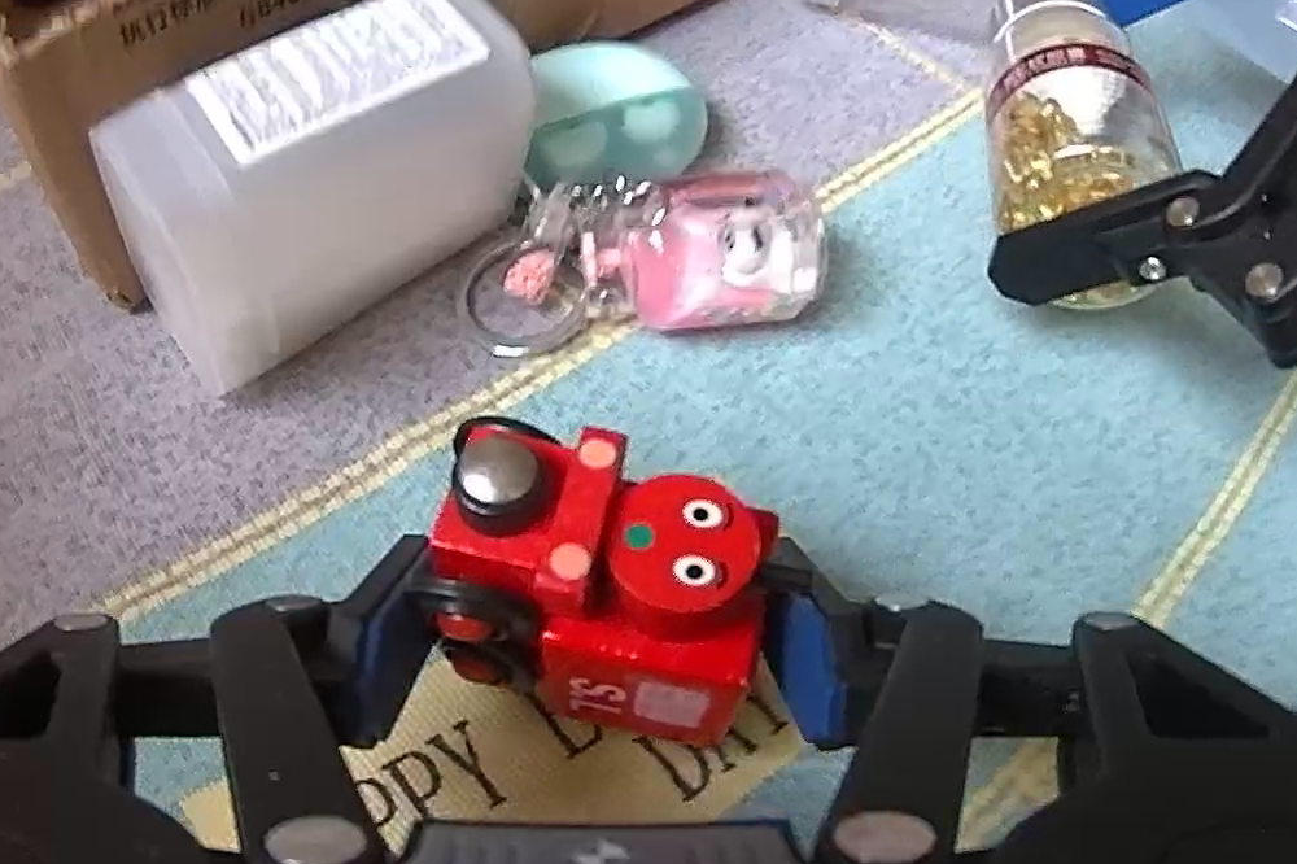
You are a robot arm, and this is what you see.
If a laser dot intended for the white bottle seen at (326,162) fell on the red toy train, would the dot be off to the left or right of where it should be?
Answer: right
Splitting the picture with one vertical line so the red toy train and the white bottle seen at (326,162) land on different sides, which side gets the white bottle seen at (326,162): left or right?
Answer: left
